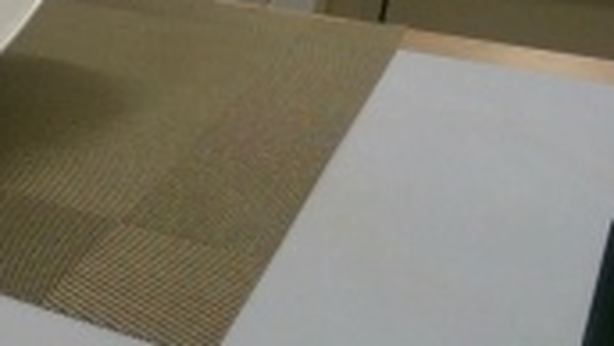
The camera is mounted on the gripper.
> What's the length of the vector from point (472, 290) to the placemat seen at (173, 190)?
10.6 centimetres
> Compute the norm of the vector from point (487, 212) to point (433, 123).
7.3 centimetres
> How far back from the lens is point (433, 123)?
35.5 centimetres
